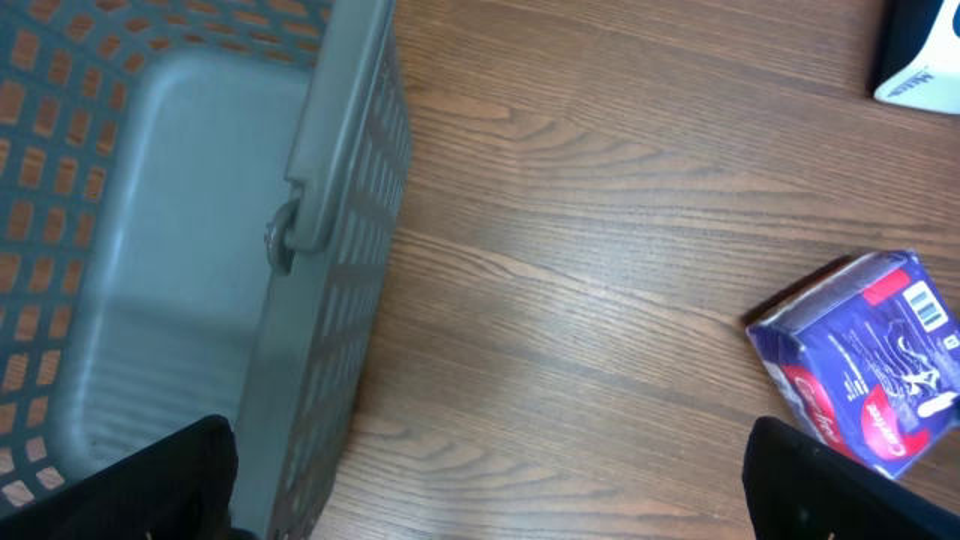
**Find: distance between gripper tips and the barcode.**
38.1 cm.

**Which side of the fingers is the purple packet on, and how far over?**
Right 25.6 cm.

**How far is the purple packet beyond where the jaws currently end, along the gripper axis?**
20.3 cm.

